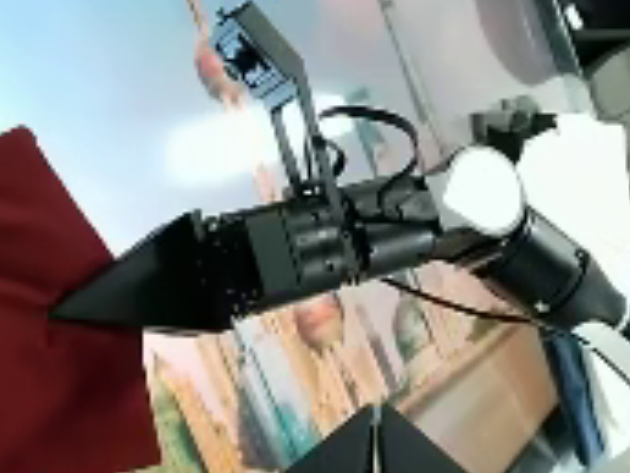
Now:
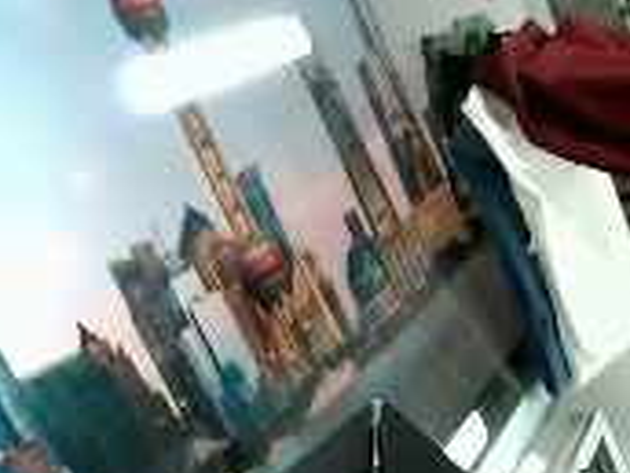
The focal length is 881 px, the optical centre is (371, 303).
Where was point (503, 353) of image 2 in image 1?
[537, 421]
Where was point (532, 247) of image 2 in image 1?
hidden
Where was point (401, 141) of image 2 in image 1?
hidden
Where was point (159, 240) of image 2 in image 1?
hidden
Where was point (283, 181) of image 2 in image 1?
hidden
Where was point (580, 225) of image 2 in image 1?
hidden
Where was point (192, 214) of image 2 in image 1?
hidden
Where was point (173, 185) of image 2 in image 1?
hidden
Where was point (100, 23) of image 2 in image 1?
[188, 86]
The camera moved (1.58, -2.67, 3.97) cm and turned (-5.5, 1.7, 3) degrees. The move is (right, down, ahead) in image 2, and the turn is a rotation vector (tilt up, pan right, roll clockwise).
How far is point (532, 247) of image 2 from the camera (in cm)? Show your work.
Same point in image 1: hidden, so can't triangulate
Depth by eye ≈ 86.2 cm
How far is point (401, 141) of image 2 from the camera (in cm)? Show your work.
Same point in image 1: hidden, so can't triangulate
Depth by eye ≈ 83.3 cm
